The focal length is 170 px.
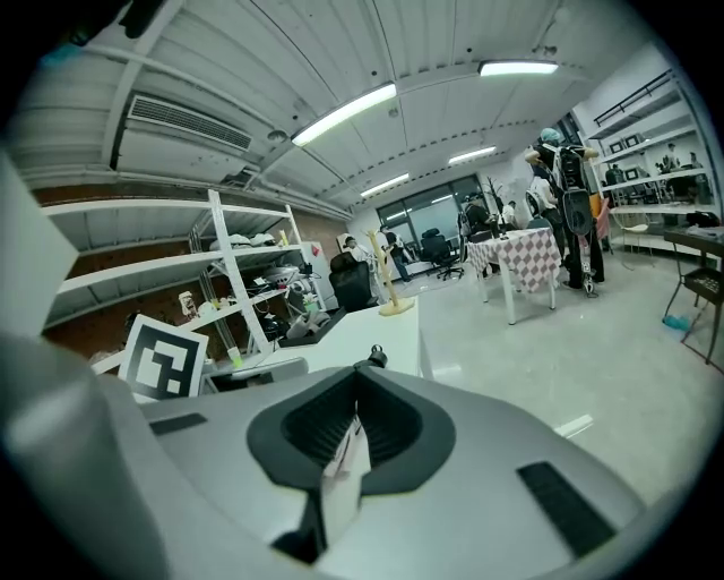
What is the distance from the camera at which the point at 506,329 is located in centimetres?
125.6

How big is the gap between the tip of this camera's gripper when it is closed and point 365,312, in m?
0.699

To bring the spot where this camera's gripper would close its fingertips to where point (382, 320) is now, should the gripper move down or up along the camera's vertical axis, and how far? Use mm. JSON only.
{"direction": "down", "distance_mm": 78}

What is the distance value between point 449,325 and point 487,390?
972 mm

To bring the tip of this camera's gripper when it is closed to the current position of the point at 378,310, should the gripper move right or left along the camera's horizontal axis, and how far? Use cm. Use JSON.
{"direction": "right", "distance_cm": 8.7}

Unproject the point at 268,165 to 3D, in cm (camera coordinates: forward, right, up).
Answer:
(188.5, -125.6, 162.8)

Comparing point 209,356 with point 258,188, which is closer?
point 209,356

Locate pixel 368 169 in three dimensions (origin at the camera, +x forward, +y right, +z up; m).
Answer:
(3.306, 0.165, 2.526)

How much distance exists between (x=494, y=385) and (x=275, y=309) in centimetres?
241.1

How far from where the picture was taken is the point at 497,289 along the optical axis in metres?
2.063

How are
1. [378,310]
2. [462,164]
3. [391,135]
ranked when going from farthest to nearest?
[462,164] > [391,135] > [378,310]

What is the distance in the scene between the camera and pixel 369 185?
3926mm

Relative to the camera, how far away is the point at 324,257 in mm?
2494

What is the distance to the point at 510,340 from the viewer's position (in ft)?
3.625

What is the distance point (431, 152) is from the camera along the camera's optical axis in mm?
2899

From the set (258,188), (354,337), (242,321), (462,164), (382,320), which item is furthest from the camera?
(462,164)

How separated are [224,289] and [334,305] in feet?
4.544

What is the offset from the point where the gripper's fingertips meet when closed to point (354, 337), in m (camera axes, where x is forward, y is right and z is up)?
(0.459, -0.014, -0.123)

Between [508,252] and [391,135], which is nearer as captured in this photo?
[508,252]

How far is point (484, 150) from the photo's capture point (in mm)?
2687

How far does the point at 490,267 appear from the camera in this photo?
2715 mm

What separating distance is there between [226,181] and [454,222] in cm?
523.4

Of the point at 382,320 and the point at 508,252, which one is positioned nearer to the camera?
the point at 382,320

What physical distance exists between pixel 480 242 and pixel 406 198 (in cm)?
362.6

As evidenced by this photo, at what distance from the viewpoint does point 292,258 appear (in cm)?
213.1

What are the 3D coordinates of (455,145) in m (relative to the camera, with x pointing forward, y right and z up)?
(2.783, 2.038, 3.006)

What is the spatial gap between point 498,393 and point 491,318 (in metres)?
0.972
